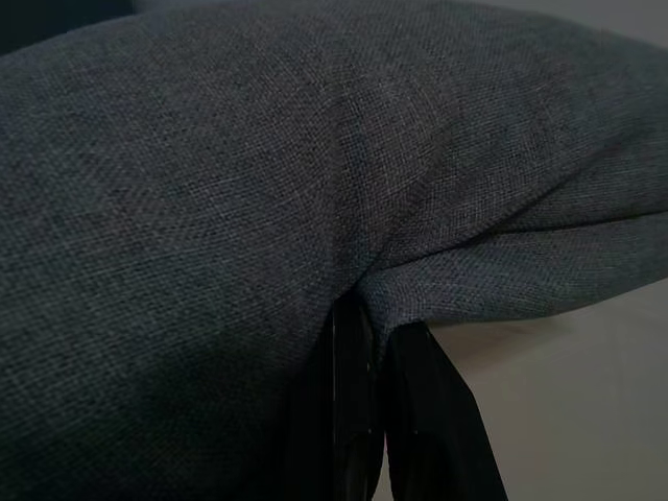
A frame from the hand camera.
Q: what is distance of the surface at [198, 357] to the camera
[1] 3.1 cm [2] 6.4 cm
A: [2]
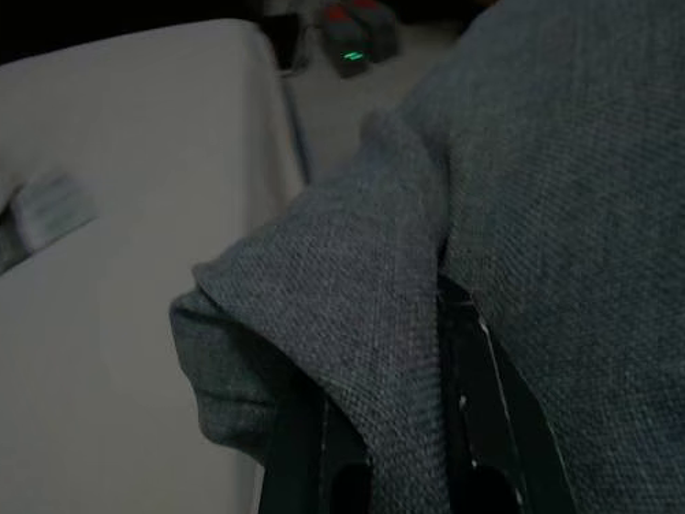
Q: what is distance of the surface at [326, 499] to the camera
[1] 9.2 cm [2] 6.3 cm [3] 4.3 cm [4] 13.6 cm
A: [2]
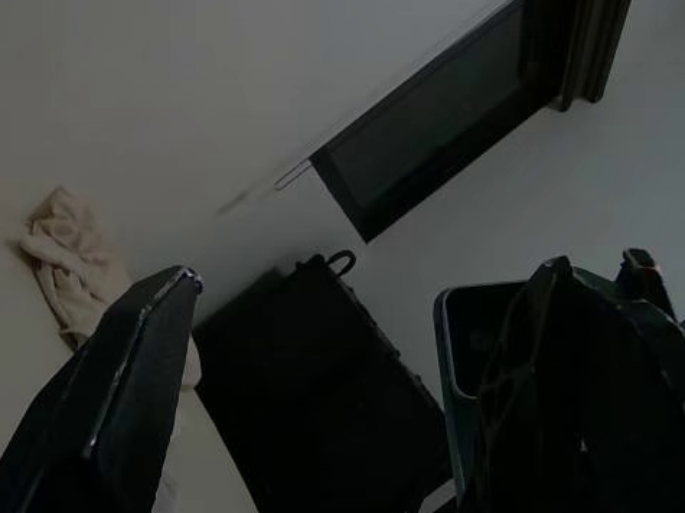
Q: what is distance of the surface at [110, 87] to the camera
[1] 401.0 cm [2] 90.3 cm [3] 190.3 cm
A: [2]
